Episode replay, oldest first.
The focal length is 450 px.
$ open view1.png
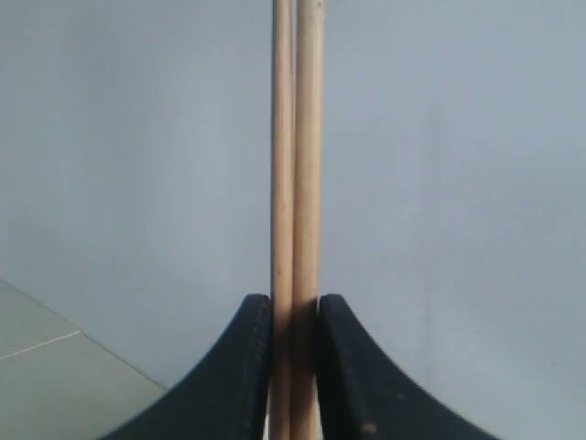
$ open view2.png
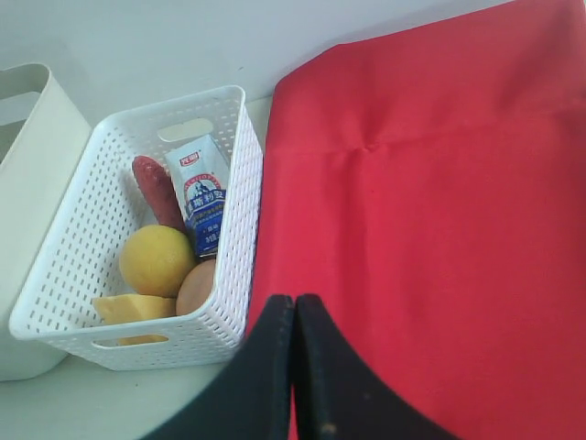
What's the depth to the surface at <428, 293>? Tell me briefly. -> Around 11.9 inches.
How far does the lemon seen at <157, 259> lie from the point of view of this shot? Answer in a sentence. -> The depth is 13.3 inches.
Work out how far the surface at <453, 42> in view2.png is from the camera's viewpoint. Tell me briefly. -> Looks like 16.0 inches.
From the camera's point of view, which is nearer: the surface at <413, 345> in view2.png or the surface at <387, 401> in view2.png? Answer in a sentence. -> That would be the surface at <387, 401> in view2.png.
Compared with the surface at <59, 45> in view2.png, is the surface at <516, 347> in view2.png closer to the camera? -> yes
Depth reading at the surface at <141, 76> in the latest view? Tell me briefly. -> Close to 19.1 inches.
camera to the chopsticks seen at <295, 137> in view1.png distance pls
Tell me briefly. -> Roughly 4.5 inches from the viewpoint.
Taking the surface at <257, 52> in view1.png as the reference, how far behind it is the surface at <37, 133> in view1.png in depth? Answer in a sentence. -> It's 13.9 inches deeper.
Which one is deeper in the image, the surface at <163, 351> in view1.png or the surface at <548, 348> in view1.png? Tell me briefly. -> Probably the surface at <163, 351> in view1.png.
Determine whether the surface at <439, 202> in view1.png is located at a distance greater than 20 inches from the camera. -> no
